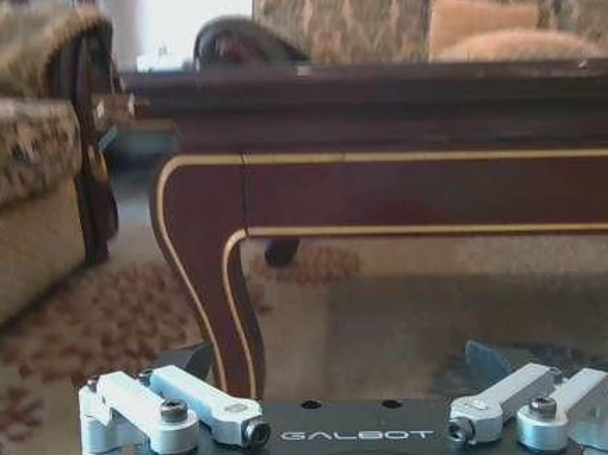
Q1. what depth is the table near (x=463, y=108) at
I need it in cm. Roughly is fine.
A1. The table near (x=463, y=108) appears at a camera distance of 63 centimetres.

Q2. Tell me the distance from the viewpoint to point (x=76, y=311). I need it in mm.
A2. In this image, the depth of point (x=76, y=311) is roughly 1224 millimetres.

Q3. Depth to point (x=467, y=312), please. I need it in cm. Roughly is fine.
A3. Point (x=467, y=312) lies at roughly 116 centimetres from the camera.

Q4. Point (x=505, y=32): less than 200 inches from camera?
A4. Yes

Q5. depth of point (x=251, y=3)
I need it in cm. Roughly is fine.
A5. From where the picture was taken, point (x=251, y=3) is about 241 centimetres away.

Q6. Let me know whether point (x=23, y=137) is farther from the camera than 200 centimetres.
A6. No

